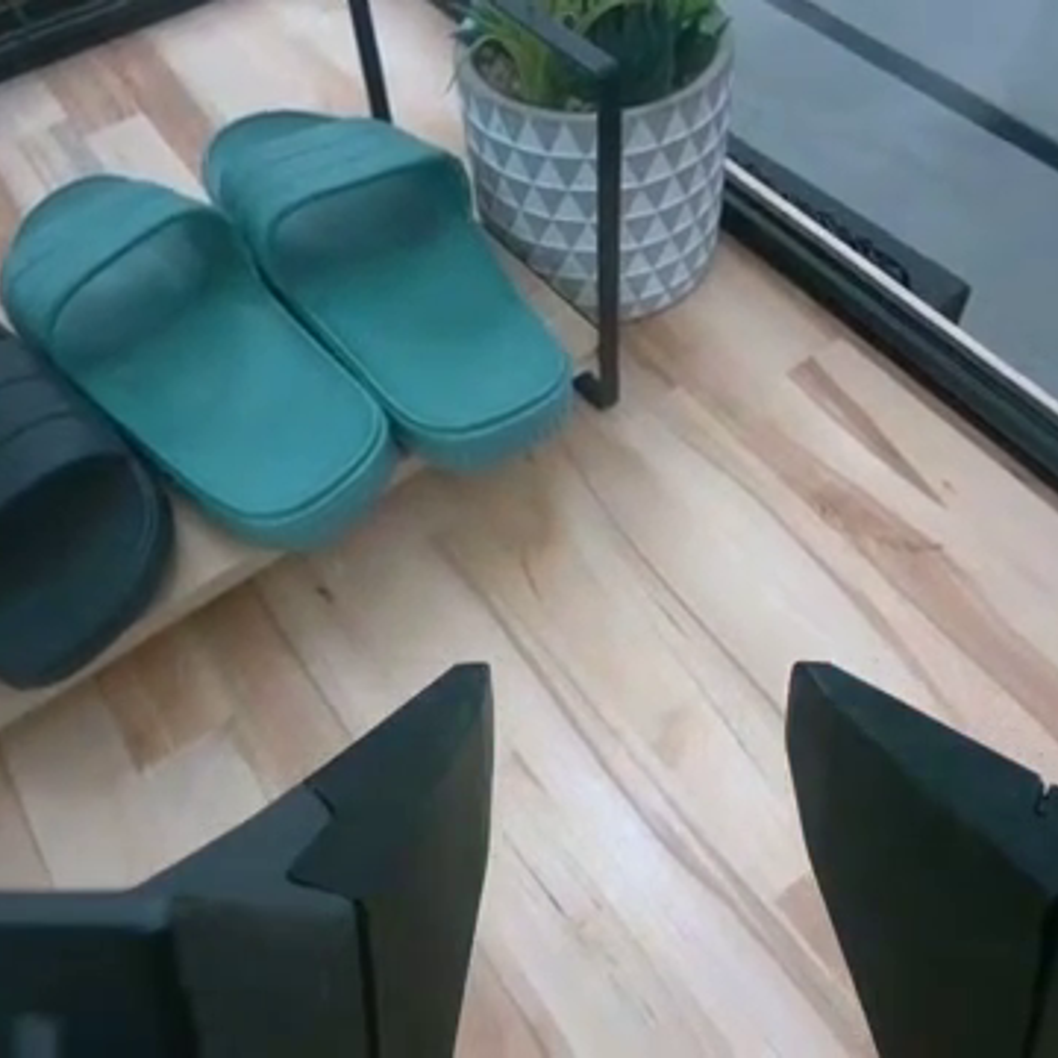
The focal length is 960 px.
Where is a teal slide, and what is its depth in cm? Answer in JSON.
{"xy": [345, 195], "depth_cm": 42.6}
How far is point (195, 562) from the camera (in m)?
0.382
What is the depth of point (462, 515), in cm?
44.9
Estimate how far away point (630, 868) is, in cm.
35.8
